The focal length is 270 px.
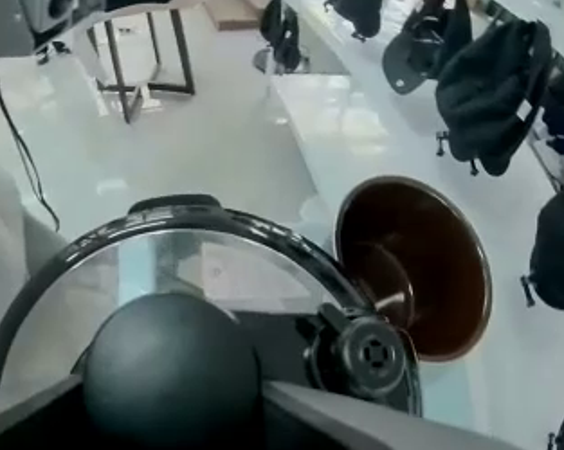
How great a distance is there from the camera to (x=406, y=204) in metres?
0.389

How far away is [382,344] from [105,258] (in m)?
0.155

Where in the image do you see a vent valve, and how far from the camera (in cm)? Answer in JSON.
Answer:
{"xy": [379, 357], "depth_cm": 12.6}

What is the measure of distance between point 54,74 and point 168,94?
107.6cm

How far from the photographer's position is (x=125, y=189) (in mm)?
1170

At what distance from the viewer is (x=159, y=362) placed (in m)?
0.082

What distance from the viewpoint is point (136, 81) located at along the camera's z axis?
1489 millimetres

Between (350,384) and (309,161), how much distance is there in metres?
1.162

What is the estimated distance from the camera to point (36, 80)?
1450 mm

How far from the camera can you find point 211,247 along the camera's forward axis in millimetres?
147

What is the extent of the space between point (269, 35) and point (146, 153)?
2.771 feet

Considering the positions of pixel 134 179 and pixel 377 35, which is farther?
pixel 134 179

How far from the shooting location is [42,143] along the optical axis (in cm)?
118.5

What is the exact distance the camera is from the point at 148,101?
4.874 ft

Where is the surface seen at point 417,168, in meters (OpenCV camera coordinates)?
(0.310, -0.128, 0.642)

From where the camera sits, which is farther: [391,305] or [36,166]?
[36,166]

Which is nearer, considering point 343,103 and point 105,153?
point 105,153

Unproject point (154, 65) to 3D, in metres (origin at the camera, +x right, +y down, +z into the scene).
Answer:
(-0.804, -1.157, 1.636)

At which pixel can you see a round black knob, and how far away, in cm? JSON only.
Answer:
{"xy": [170, 353], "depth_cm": 8.4}
